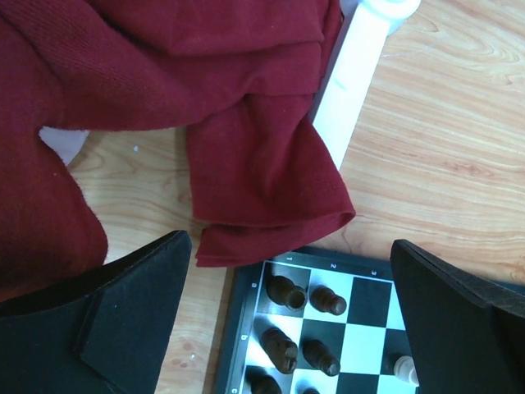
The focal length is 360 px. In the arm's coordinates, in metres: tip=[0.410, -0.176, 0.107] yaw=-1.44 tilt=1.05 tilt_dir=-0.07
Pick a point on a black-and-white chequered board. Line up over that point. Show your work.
Black-and-white chequered board: at (362, 336)
Going straight down, the gripper lands at: (258, 245)
Offset right in the image ≈ 0.081 m
Offset up in the image ≈ -0.059 m
Image right, in the arm's axes = (cos(yaw), sin(yaw)) = (cos(-1.44), sin(-1.44)) = (0.130, -0.991)
Image up, in the arm's axes = (-sin(yaw), cos(yaw)) = (0.991, 0.130)
Move = offset right × image right + offset up × image up = 0.081 × (0.130, -0.991) + (-0.059) × (0.991, 0.130) = (-0.048, -0.088) m
Goal = tip + move = (0.410, -0.176) + (-0.048, -0.088) = (0.362, -0.264) m
Distance to move = √((-0.048)² + (-0.088)²) = 0.100 m
Lined up to begin with (within 0.02 m)? 0.100 ≥ 0.02, so no
